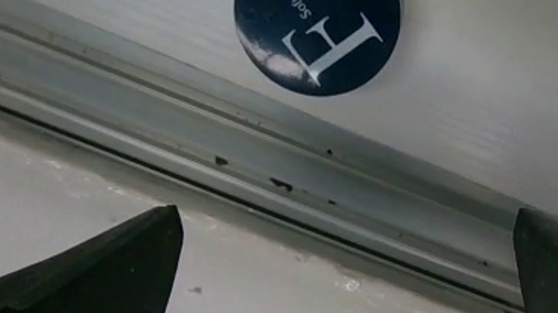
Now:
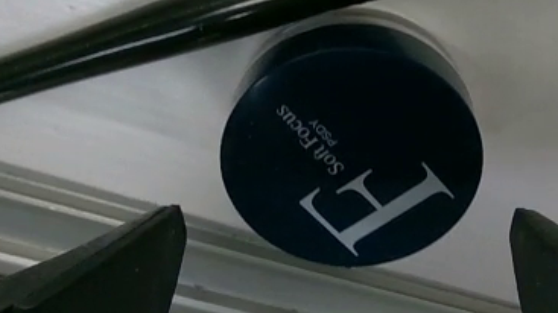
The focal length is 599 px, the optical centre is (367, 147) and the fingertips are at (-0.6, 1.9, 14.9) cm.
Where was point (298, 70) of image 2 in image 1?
out of view
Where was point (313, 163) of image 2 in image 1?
[291, 9]
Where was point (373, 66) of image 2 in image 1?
out of view
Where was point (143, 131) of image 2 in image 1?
[192, 2]
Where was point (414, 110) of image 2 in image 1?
out of view
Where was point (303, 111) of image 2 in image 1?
out of view
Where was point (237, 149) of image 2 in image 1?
out of view
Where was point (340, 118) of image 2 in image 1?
out of view
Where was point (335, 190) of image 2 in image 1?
[305, 31]
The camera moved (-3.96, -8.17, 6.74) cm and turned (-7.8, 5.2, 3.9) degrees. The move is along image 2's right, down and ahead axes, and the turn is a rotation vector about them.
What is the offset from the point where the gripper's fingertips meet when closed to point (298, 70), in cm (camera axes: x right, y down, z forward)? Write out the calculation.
Same point in image 1: out of view, so can't triangulate
Depth ≈ 13.1 cm
Right of the camera = (x − centre x) × depth / focal length = (298 − 367) × 13.1 / 599 = -1.5 cm
Down from the camera = (y − centre y) × depth / focal length = (70 − 147) × 13.1 / 599 = -1.7 cm
Offset = (right, down, depth) − fingertips = (-1.5, -1.7, 13.1) − (-0.6, 1.9, 14.9) = (-0.9, -3.6, -1.8) cm
Between the fingers? no
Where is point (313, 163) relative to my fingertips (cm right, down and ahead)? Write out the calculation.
Same point in image 1: (291, 9)
Lens distortion: small
With the camera's turn undone = (291, 9) rotated by (7.8, -5.2, -3.9) degrees = (218, -76)
Parallax in y = -76 − 163 = -239 px
Pixels from centre = -76 − 147 = -223 px
Depth = (focal length × move down − pixels from centre × move ahead) / parallax = (599 × (-8.17) − (-223) × 6.74) / (-239) = (-4893.83 − (-1503.02)) / (-239) = -3390.81 / (-239) = 14.2 cm
Right of the camera = (x − centre x) × depth / focal length = (313 − 367) × 14.2 / 599 = -1.3 cm
Down from the camera = (y − centre y) × depth / focal length = (163 − 147) × 14.2 / 599 = 0.4 cm
Offset = (right, down, depth) − fingertips = (-1.3, 0.4, 14.2) − (-0.6, 1.9, 14.9) = (-0.7, -1.5, -0.7) cm
Between the fingers? maybe
